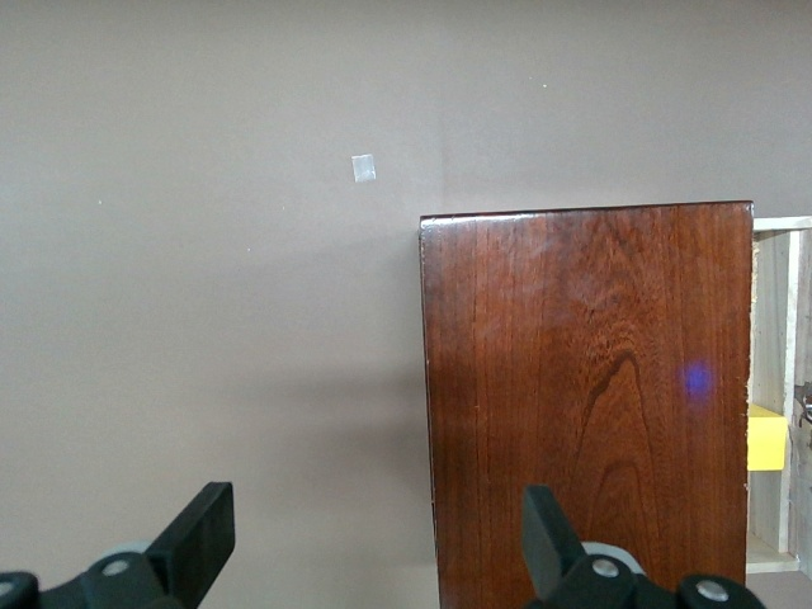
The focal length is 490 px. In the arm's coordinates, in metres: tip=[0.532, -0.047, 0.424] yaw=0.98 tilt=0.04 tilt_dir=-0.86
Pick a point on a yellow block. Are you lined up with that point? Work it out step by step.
Yellow block: pixel (765, 425)
Going straight down, the gripper lands at: (405, 315)
Gap right in the picture ≈ 0.321 m
Gap up in the picture ≈ -0.080 m
Picture right, in the arm's axes = (cos(yaw), sin(yaw)) = (cos(0.98), sin(0.98)) = (0.557, 0.830)
Picture up, in the arm's axes = (-sin(yaw), cos(yaw)) = (-0.830, 0.557)
Move = gap right * picture right + gap up * picture up = 0.321 * (0.557, 0.830) + (-0.080) * (-0.830, 0.557) = (0.245, 0.222) m
Target = tip + move = (0.532, -0.047) + (0.245, 0.222) = (0.777, 0.175) m
Length of the move = sqrt(0.245^2 + 0.222^2) = 0.331 m
Lined up (within 0.02 m)? 0.331 >= 0.02, so no
